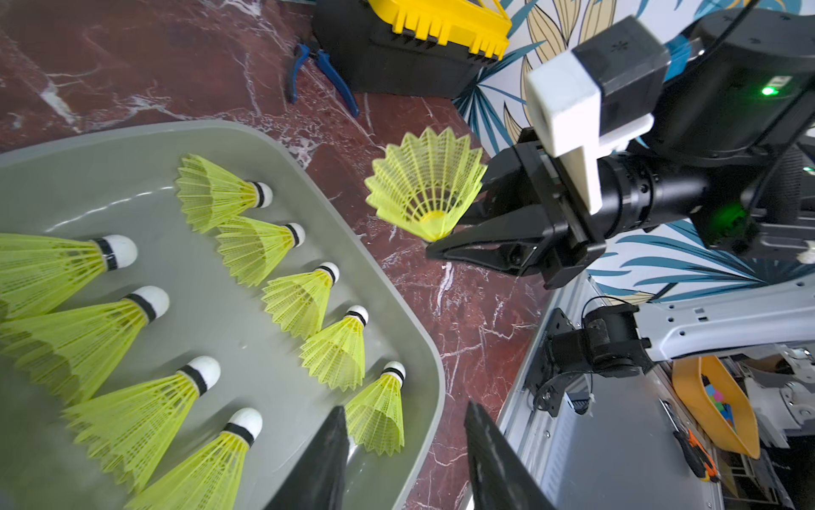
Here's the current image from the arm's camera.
> How far is the shallow grey-beige plastic tray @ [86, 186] displaced sideways from the gripper fingers, in inches? Number only. Count right as positive.
-10
> Which way is the pinched shuttlecock @ [422, 185], left or right of the gripper jaws?
right
> I want to point straight at the shallow grey-beige plastic tray. In my camera view, up or down?
up
> What distance separates the pinched shuttlecock @ [422, 185] from the camera, in inches? Number only.
7
> From the end effector's own viewpoint, up or down to point at the pinched shuttlecock @ [422, 185]?
up
> How far to go forward till I'm level with the shallow grey-beige plastic tray, in inches? Number only.
6
